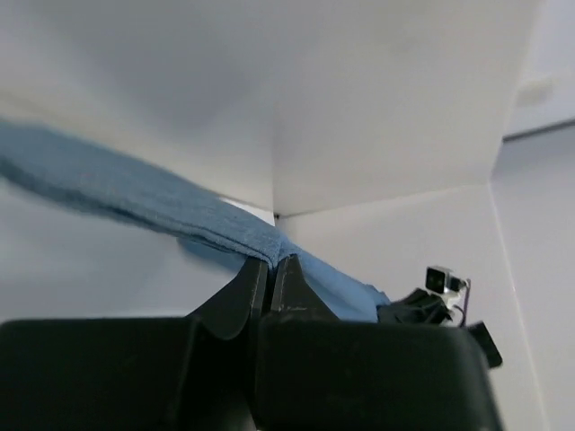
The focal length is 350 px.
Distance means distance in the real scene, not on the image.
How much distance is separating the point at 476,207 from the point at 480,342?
1.315 ft

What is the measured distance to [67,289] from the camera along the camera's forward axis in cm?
43.7

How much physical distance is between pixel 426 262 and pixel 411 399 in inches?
36.52

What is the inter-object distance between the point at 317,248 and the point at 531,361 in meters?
0.564

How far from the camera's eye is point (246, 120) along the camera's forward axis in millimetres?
447

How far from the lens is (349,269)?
0.970 meters

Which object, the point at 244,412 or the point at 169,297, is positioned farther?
the point at 169,297

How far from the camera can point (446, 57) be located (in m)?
0.377

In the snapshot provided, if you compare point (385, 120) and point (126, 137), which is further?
point (385, 120)

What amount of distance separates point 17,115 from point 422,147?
581mm

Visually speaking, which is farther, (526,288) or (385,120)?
(526,288)

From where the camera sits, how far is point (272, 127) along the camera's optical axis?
18.56 inches

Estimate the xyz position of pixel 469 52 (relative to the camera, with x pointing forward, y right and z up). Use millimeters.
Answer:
(378, 197, 180)

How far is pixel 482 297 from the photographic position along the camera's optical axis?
2.698ft

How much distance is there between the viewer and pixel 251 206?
893mm

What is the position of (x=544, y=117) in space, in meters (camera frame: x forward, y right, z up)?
(0.783, 0.575, 0.228)

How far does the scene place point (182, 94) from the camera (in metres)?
0.373

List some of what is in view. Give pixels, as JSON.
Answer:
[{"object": "cloth", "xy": [136, 192]}]
